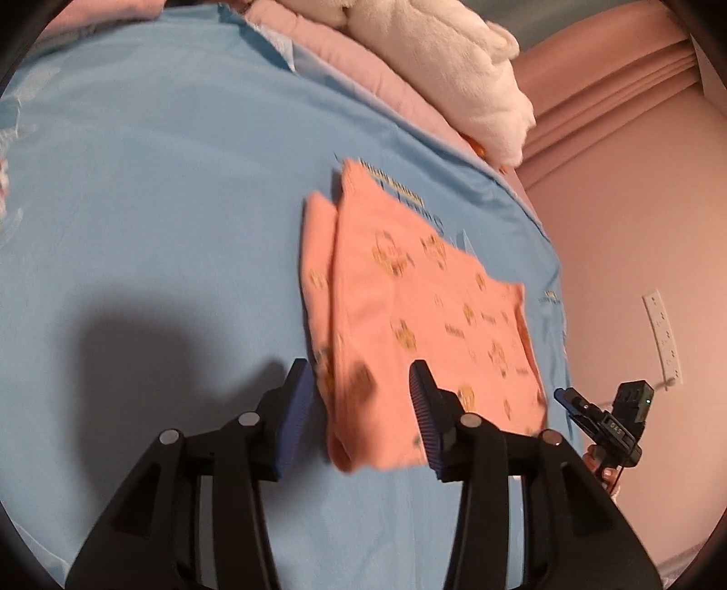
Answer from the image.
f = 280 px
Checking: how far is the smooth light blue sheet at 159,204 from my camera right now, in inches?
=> 5.2 inches
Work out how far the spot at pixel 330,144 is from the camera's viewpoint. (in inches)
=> 11.0 inches
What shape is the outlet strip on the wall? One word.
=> Rectangular
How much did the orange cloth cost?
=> I can't tell its price from the photo.
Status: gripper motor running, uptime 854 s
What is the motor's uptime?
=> 854 s
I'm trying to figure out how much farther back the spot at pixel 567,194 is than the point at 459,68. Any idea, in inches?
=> 32.7 inches
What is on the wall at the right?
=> A white power outlet strip
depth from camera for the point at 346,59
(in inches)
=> 12.2 inches
